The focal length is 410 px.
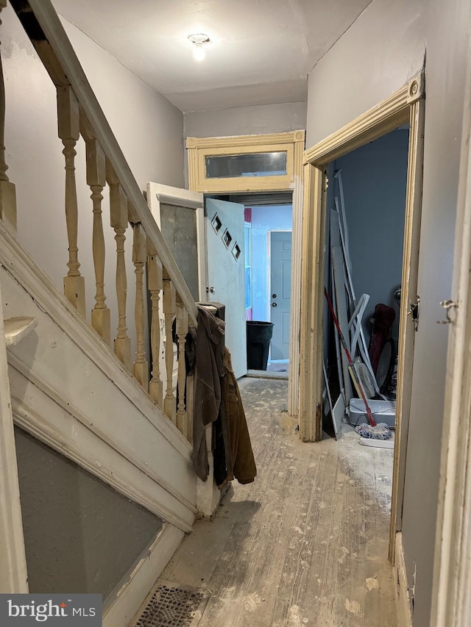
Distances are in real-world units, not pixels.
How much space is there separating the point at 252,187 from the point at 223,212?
58 centimetres

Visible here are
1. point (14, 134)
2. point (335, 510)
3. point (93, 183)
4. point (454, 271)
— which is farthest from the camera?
point (335, 510)

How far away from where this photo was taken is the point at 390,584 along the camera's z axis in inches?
70.3

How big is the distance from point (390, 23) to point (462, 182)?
1.55 metres

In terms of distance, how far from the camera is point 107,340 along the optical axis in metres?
1.39

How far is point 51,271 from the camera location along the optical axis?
2111mm

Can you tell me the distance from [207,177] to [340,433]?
8.14 feet

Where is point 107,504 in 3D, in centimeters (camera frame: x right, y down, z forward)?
(-46, 68, 147)

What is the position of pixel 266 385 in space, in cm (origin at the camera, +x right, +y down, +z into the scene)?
(33, 77, 439)

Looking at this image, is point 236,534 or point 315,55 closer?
point 236,534

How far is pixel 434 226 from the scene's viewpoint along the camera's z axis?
126 centimetres

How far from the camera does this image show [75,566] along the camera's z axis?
4.27ft

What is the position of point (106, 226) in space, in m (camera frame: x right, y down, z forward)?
(-0.81, -0.55, 2.58)

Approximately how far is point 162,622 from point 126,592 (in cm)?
19

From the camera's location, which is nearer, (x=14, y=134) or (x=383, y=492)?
(x=14, y=134)

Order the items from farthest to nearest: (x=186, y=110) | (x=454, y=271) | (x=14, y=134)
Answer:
(x=186, y=110), (x=14, y=134), (x=454, y=271)

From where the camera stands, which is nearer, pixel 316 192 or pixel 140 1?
pixel 140 1

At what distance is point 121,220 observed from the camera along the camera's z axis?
4.69 ft

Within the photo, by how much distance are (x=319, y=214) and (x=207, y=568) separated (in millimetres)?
2256

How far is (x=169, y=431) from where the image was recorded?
1.83 m

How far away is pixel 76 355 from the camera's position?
1211mm

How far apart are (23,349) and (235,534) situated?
5.33ft

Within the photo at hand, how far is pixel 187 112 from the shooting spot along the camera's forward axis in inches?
144
